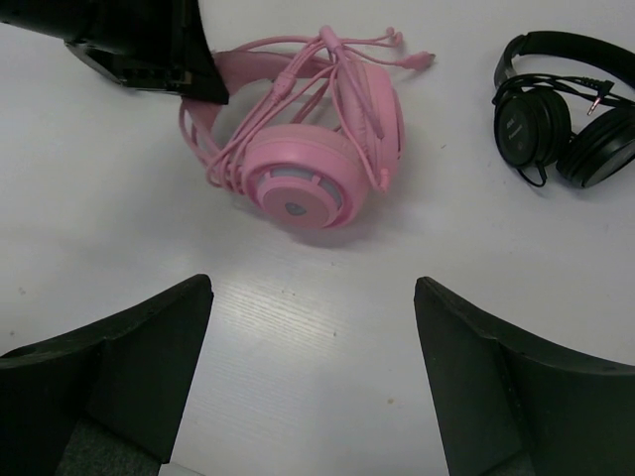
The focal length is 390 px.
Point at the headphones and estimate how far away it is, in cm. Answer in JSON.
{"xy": [310, 174], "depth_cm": 28.5}
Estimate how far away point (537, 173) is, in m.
0.36
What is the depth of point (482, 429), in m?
0.08
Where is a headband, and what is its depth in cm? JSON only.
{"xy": [598, 54], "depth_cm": 38.9}
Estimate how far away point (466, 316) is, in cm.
10.1
